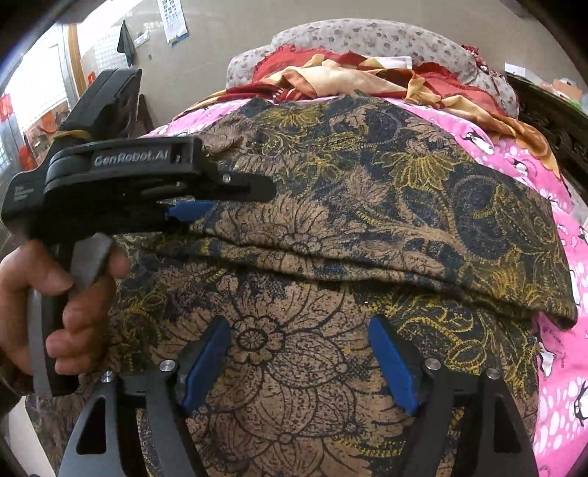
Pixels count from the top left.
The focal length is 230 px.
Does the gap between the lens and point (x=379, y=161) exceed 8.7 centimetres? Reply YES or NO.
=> YES.
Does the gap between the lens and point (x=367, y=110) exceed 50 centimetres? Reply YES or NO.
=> NO.
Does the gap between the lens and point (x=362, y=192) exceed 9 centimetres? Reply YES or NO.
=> YES.
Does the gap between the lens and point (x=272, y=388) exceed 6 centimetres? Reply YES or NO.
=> YES.
